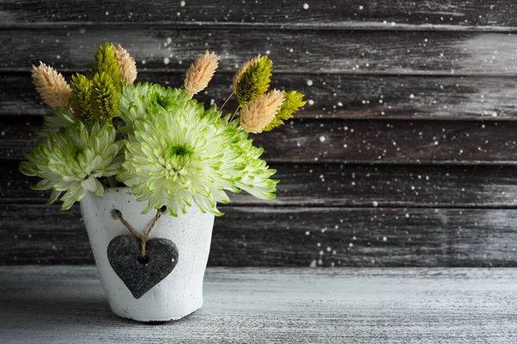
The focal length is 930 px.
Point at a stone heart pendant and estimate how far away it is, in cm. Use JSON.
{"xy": [140, 265], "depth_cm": 76.1}
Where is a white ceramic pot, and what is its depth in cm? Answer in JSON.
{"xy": [169, 228], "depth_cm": 76.4}
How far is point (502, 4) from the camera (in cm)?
96.1
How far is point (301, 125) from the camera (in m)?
0.975
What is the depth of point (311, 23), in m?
0.959
